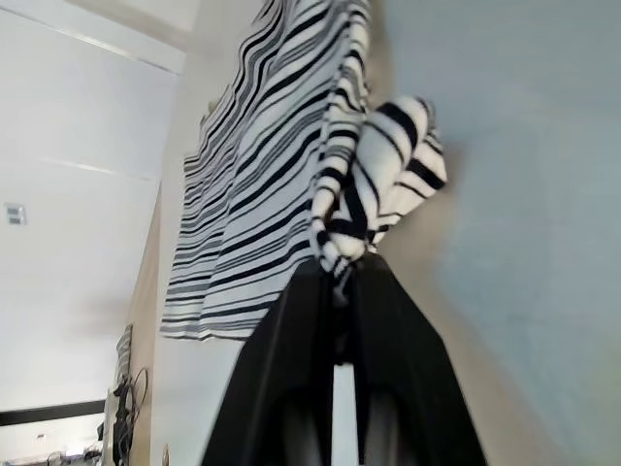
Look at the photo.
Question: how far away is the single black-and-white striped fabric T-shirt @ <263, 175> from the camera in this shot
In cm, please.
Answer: The single black-and-white striped fabric T-shirt @ <263, 175> sits about 19.2 centimetres away.

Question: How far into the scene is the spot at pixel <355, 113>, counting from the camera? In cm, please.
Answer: 11.0 centimetres, roughly.

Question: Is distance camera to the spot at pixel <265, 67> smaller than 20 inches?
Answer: yes

